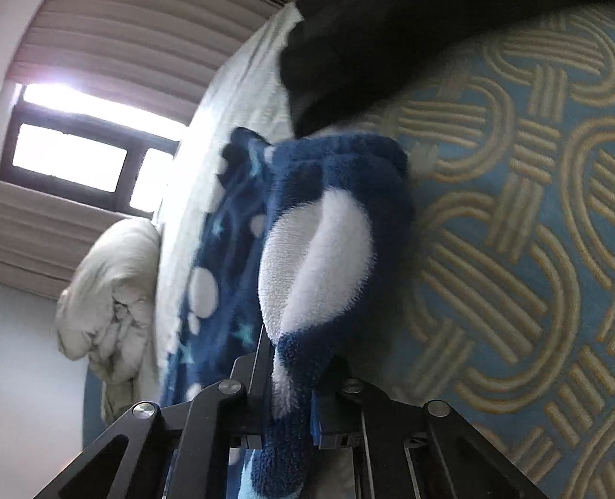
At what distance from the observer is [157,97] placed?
4.634 ft

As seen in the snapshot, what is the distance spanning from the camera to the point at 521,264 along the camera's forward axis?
0.261 feet

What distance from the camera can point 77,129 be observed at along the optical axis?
4.469 ft

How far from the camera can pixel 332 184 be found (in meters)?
0.116

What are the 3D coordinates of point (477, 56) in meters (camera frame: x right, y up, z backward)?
(0.098, 0.108, -0.109)

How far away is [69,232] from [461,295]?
2257 millimetres

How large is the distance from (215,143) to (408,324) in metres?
0.598

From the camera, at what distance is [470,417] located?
75 millimetres

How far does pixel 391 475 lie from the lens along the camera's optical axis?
0.135ft

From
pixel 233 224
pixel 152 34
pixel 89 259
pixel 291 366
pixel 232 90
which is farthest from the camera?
pixel 152 34

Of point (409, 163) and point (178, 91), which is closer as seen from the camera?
point (409, 163)

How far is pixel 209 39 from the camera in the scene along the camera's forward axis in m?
1.359

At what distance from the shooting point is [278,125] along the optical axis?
0.308 metres

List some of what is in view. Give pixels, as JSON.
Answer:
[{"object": "patterned bedspread", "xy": [541, 259]}]

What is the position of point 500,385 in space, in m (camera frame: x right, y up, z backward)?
(0.067, -0.046, -0.072)

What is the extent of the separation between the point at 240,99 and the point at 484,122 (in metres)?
0.525

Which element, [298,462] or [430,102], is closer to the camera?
[298,462]

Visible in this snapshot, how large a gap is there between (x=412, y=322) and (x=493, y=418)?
54 mm
